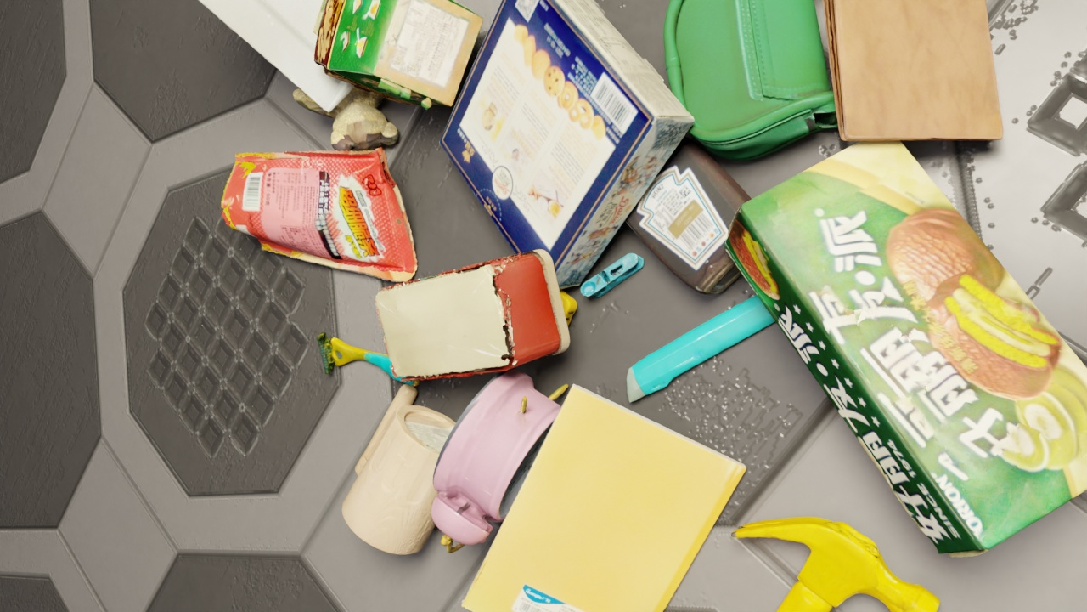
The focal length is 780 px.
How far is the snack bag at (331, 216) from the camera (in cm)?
76.5
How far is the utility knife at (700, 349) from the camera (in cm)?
59.3
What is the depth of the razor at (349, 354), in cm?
75.5
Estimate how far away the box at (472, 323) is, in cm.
63.7
